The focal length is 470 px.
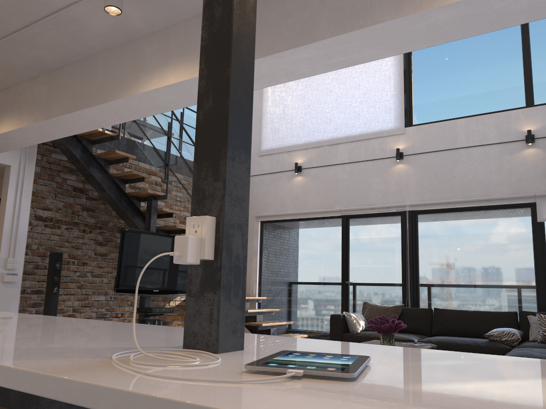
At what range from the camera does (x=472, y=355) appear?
3.62 feet

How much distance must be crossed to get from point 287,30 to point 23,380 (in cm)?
246

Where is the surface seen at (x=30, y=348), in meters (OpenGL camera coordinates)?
(-0.51, -0.29, -1.00)

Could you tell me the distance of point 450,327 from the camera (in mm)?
5751

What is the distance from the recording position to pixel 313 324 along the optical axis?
742 centimetres

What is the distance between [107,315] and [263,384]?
612 cm

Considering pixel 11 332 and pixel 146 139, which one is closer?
pixel 11 332

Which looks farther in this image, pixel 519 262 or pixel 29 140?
pixel 519 262

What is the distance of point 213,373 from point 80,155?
5343 millimetres

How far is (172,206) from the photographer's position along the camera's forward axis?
7438 millimetres

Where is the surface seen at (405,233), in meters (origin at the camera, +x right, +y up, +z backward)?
(1.91, -0.31, -6.82)

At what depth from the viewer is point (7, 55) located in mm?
3822

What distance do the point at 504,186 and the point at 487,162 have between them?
406 millimetres

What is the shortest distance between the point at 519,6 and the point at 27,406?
2.53 meters

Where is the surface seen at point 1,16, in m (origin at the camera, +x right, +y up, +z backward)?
(-1.87, 1.35, -3.27)

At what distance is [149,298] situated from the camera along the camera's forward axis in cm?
586

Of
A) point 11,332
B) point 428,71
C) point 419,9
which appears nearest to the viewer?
point 11,332

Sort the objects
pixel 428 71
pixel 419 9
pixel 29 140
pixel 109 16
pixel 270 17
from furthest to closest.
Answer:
1. pixel 428 71
2. pixel 29 140
3. pixel 109 16
4. pixel 270 17
5. pixel 419 9

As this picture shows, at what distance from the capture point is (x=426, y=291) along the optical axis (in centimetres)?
659

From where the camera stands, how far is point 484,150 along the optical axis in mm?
6382

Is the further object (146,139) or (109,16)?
(146,139)

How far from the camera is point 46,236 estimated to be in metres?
5.63

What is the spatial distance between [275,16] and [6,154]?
12.9 ft
